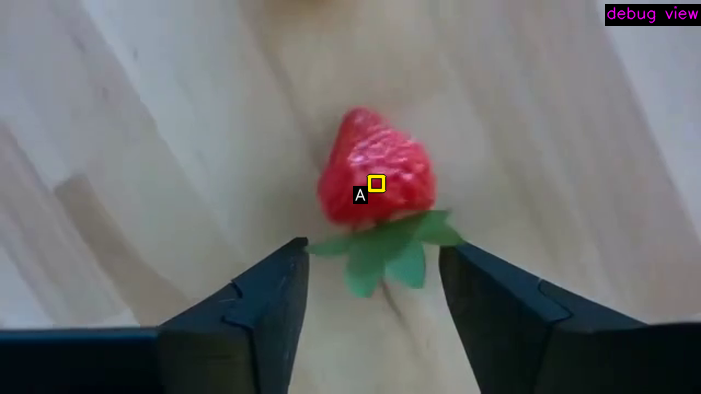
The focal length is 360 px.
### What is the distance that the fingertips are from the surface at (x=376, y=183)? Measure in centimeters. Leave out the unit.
2.6

